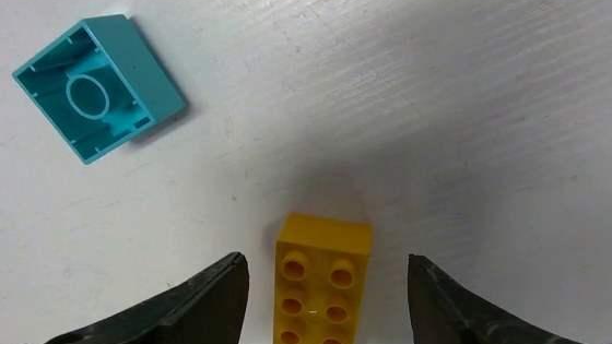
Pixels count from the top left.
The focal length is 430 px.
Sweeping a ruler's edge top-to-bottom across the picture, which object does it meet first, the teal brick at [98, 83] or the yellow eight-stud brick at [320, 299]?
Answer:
the teal brick
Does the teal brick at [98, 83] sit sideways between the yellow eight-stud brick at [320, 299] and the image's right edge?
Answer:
no
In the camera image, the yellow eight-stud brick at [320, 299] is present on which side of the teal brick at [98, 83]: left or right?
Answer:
right
